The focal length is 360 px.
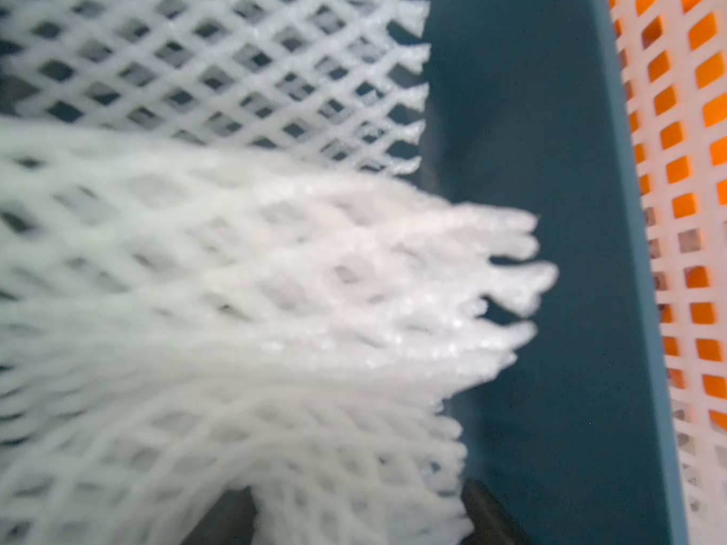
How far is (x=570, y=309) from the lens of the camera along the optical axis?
0.095 metres

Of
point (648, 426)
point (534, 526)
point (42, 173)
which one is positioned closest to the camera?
point (42, 173)

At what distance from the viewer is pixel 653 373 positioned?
7.9 centimetres

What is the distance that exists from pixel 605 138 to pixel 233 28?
93mm

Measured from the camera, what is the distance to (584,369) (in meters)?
0.092

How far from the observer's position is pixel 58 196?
0.059m

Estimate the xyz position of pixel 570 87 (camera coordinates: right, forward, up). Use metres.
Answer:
(0.051, 0.091, 0.042)

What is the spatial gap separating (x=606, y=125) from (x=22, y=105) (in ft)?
0.456

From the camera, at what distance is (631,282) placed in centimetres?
8.1

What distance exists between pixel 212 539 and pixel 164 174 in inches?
2.55

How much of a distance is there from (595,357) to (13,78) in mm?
155

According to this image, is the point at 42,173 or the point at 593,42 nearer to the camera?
the point at 42,173

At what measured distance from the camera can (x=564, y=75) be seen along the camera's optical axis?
0.092 metres

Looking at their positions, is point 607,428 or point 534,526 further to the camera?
point 534,526

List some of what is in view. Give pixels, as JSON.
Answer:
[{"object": "foam net", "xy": [192, 299]}]

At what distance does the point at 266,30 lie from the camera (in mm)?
94

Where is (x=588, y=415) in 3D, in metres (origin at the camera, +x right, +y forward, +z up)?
(0.058, 0.092, -0.035)

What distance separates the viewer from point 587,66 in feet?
0.285
